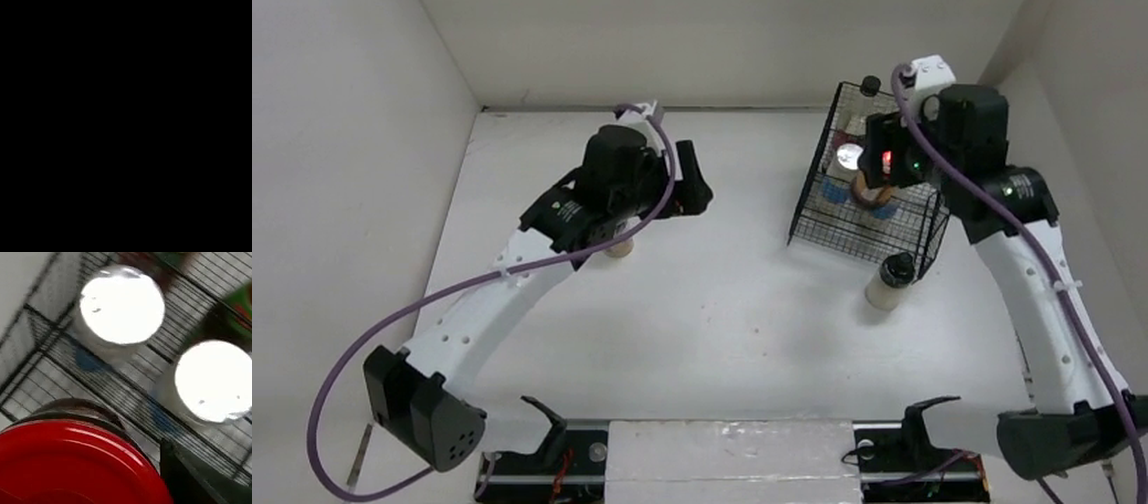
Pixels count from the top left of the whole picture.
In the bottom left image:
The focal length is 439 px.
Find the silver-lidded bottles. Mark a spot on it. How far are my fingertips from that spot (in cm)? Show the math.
Where the fingertips would meet: at (63, 449), depth: about 14.9 cm
Silver-lidded bottles: at (120, 305), depth: about 29.5 cm
Ahead = object depth - fingertip depth = 29.5 - 14.9 = 14.6 cm
Right of the fingertips: about 3.4 cm
Down from the fingertips: about -7.8 cm
Distance = sqrt(ahead^2 + right^2 + down^2) = sqrt(14.6^2 + 3.4^2 + (-7.8)^2) = 16.9 cm
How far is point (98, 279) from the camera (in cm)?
29.7
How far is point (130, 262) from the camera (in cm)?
32.8
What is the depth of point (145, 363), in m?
0.47
